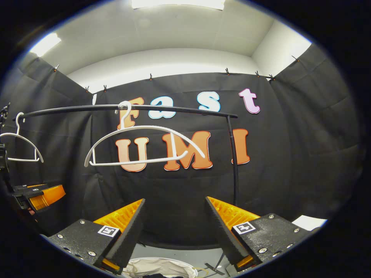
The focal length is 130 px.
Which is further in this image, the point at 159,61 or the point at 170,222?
the point at 159,61

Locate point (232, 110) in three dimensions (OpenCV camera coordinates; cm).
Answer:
(40.3, -26.8, 96.0)

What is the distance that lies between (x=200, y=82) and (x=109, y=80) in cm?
135.4

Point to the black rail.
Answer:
(124, 107)

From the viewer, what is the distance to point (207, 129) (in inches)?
36.81

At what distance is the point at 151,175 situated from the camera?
0.865m

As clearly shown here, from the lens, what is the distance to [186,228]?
2.413ft

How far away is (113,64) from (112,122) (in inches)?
56.31

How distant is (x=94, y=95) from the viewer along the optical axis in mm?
1146

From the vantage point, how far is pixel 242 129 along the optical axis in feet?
2.978

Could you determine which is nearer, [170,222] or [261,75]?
[170,222]

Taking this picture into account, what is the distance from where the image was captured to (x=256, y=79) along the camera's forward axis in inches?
40.13

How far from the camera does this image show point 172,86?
1109 millimetres

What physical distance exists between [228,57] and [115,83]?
1978mm

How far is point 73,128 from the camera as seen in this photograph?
0.805m

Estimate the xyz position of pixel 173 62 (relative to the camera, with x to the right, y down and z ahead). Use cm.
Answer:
(-14.2, -131.5, 154.0)

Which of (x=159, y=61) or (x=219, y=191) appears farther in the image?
(x=159, y=61)

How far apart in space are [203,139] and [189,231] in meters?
0.847
